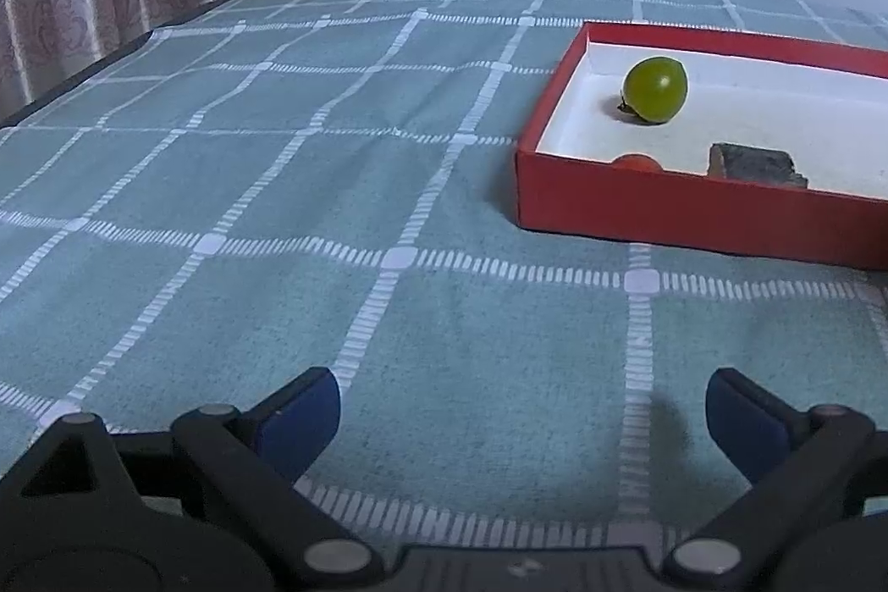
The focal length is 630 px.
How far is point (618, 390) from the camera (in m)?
0.177
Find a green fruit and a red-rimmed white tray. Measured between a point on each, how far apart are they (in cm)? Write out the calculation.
Green fruit: at (656, 85), depth: about 30.5 cm
Red-rimmed white tray: at (877, 128), depth: about 31.8 cm
Difference across the image: about 13.6 cm
Depth difference = 31.8 - 30.5 = 1.3 cm
Total distance = sqrt(difference across the image^2 + depth difference^2) = sqrt(13.6^2 + 1.3^2) = 13.7 cm
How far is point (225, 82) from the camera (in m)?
0.402
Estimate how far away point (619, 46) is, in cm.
37.2
